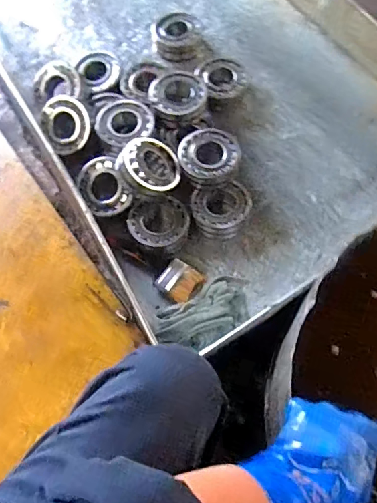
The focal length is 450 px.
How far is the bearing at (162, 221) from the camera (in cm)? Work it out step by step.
Edge pixels: (126, 223), (190, 223)
Physical size ≈ 12.1 cm
Size in the image = 190 - 126 = 64 px
Depth = focal length × physical size / size in the image = 450 × 12.1 / 64 = 85.1 cm
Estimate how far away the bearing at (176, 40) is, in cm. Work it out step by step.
Edge pixels: (151, 37), (201, 38)
Physical size ≈ 11.5 cm
Size in the image = √((201 - 151)² + (38 - 37)²) = 50 px
Depth = focal length × physical size / size in the image = 450 × 11.5 / 50 = 103.5 cm
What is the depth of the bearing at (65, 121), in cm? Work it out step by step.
Edge pixels: (65, 94), (65, 155)
Physical size ≈ 12.3 cm
Size in the image = 155 - 94 = 61 px
Depth = focal length × physical size / size in the image = 450 × 12.3 / 61 = 90.7 cm
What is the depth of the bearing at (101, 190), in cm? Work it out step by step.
Edge pixels: (90, 160), (117, 215)
Physical size ≈ 11.6 cm
Size in the image = √((117 - 90)² + (215 - 160)²) = 61 px
Depth = focal length × physical size / size in the image = 450 × 11.6 / 61 = 85.6 cm
